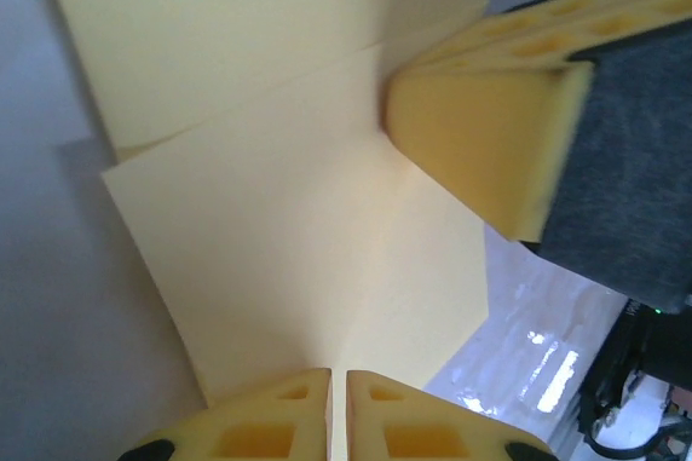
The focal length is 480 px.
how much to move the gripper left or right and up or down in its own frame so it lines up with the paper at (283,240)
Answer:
left 1.1 cm; up 2.7 cm
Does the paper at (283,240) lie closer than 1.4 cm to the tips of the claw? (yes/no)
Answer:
no
